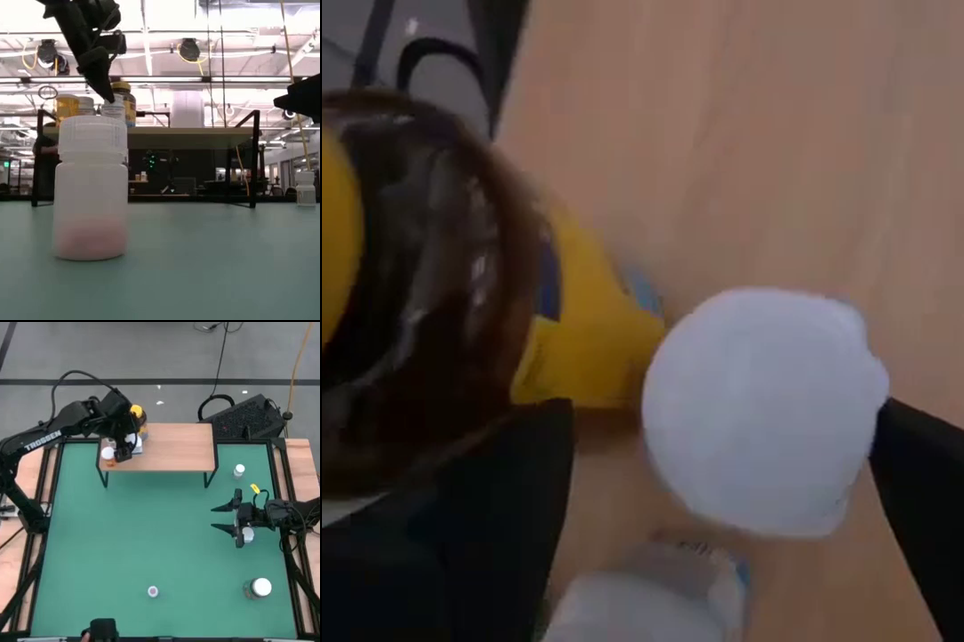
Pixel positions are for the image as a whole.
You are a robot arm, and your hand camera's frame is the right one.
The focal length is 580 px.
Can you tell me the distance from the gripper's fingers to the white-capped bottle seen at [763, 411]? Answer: Looks like 15 mm.
